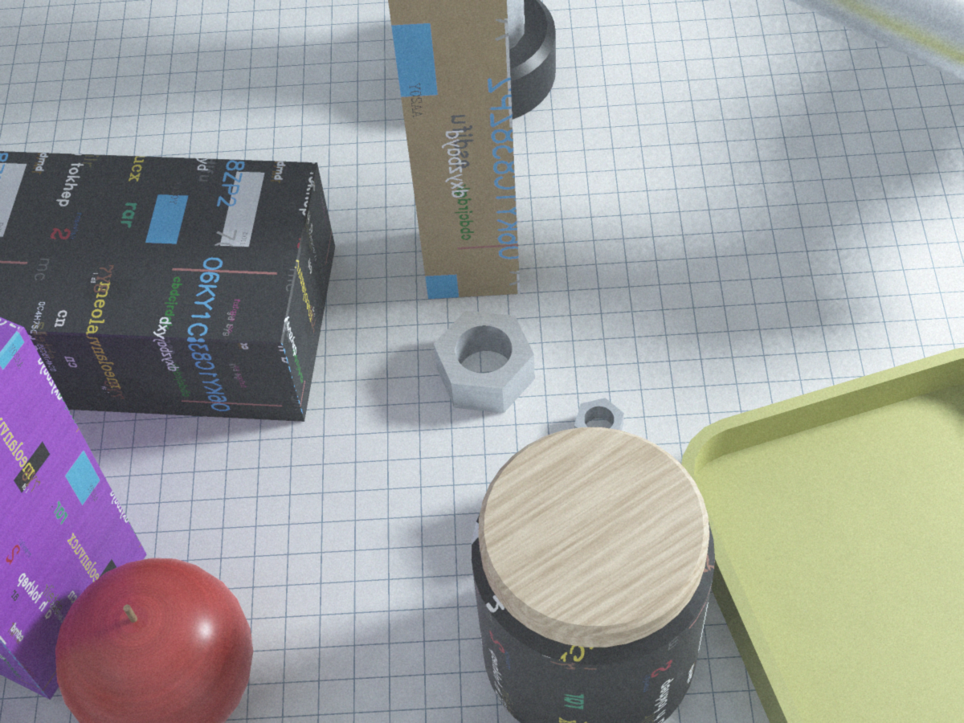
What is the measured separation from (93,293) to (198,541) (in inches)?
4.44

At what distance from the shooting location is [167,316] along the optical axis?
0.62 metres

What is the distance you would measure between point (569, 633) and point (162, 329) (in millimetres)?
228

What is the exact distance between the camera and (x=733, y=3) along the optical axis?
78.6cm

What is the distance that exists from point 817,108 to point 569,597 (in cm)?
35.5

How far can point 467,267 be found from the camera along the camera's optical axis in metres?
0.67

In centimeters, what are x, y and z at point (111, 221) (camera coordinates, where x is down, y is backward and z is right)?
(-6.1, -64.5, -16.0)

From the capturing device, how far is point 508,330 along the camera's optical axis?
65.5 cm

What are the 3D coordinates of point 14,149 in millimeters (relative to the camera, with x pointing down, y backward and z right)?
(-107, -754, -236)

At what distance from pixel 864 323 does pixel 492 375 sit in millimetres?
172

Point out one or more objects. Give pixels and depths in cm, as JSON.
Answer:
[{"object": "nut", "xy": [479, 339], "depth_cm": 66.6}]

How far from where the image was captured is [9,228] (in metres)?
0.65

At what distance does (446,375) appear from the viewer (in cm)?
64.8

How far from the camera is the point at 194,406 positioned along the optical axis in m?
0.65

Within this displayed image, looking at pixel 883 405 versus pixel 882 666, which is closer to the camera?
pixel 882 666

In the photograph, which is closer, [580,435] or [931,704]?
[580,435]

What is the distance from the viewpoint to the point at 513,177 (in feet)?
2.03

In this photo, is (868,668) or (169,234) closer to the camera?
(868,668)
